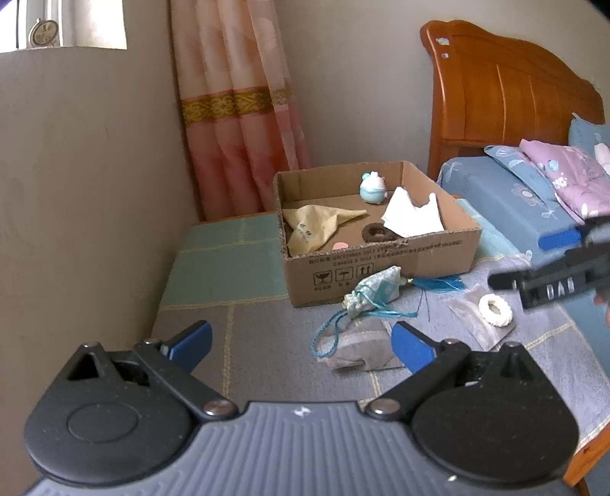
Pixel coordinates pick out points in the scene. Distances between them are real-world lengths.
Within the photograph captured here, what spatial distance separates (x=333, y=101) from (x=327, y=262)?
0.954 meters

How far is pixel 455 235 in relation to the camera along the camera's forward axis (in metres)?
0.302

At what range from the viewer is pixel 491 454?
0.037 meters

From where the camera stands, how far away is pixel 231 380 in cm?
26.5

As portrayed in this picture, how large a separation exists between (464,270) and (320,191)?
28.8 cm

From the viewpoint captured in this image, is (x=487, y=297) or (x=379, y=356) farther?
(x=487, y=297)

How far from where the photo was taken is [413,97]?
102.3 cm

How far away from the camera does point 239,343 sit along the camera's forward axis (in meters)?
0.302

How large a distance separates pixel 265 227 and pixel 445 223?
11.60 inches

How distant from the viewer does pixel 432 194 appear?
15.86 inches

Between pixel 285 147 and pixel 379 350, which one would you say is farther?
pixel 285 147

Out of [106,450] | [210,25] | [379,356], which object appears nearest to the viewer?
[106,450]

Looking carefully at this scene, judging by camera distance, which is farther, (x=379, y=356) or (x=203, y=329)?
(x=379, y=356)

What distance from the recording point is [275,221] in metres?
0.494

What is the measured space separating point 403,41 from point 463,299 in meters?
1.121

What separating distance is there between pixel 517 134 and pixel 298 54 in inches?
41.64

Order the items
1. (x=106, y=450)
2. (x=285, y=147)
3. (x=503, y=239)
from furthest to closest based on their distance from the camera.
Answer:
(x=285, y=147), (x=503, y=239), (x=106, y=450)

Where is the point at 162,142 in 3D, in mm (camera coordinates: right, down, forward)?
(-283, -232, 493)

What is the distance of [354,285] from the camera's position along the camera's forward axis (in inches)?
12.79

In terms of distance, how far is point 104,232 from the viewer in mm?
275

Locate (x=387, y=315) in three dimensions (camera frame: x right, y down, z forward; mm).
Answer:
(99, 67, 314)

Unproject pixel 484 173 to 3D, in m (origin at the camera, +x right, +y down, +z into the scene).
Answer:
(0.695, -0.318, 0.887)

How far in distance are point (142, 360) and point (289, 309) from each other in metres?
0.264
